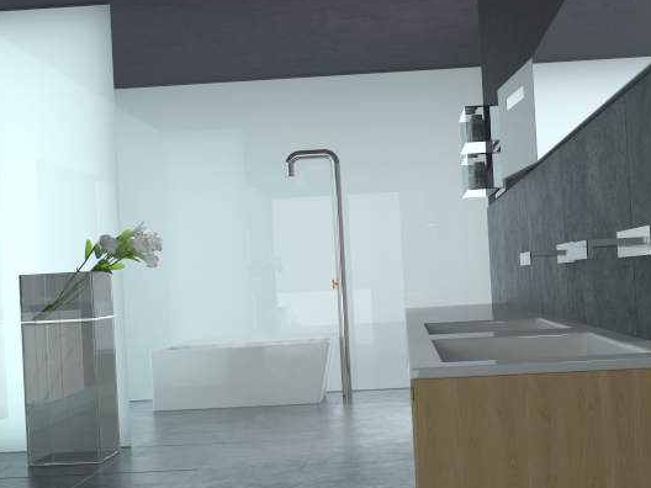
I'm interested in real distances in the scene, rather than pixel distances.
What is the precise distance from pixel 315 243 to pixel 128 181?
2369 mm

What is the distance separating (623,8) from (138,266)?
10421 mm

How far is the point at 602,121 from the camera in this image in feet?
12.6

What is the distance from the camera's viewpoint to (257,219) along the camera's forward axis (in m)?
13.1

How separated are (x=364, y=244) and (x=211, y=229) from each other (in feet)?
6.05

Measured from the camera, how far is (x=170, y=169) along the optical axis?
13.2 m

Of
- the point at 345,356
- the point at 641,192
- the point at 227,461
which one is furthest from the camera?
the point at 345,356

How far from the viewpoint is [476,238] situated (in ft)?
42.4

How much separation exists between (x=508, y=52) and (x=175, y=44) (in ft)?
16.4

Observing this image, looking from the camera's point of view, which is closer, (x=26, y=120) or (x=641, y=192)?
(x=641, y=192)

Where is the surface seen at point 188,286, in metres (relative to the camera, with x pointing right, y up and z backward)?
(-1.65, -0.51, -13.15)

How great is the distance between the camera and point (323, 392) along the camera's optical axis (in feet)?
40.0

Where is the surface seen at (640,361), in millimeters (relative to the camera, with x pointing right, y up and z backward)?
(776, -290, -2671)

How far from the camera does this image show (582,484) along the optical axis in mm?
2671

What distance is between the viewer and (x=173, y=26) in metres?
10.3

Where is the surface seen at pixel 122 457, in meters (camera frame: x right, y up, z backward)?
(-1.61, -1.70, -8.70)

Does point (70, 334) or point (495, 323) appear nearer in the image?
point (495, 323)

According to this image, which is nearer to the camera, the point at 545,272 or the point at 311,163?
the point at 545,272

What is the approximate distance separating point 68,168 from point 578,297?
232 inches

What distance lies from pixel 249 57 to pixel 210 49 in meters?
0.60

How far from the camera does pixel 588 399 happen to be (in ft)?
8.78

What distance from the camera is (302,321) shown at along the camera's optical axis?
13035 millimetres

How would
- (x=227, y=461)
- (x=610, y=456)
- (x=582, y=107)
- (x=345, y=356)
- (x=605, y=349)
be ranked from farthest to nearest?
(x=345, y=356)
(x=227, y=461)
(x=582, y=107)
(x=605, y=349)
(x=610, y=456)
